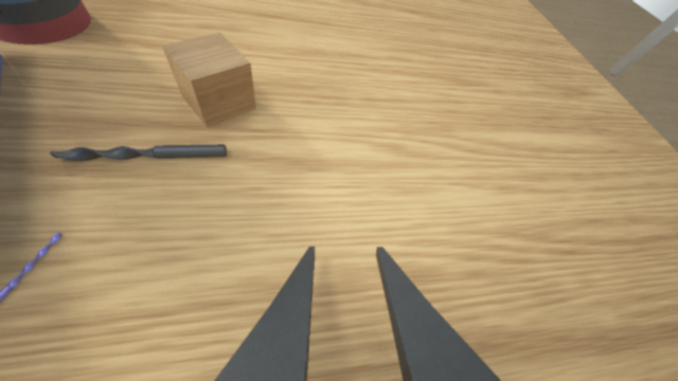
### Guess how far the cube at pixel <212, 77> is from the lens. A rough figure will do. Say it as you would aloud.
Sixteen centimetres

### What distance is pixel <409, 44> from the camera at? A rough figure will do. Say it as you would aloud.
Thirty centimetres

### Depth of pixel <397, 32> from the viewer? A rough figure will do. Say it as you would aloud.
Thirty-one centimetres

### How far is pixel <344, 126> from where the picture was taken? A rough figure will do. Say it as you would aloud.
Twenty-one centimetres

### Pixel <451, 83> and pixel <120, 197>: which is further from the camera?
Pixel <451, 83>

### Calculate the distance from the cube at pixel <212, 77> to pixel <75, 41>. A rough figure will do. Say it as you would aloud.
Fifteen centimetres

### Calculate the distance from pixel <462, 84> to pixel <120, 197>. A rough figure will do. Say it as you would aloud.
Thirty centimetres

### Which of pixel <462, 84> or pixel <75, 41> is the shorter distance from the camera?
Pixel <75, 41>

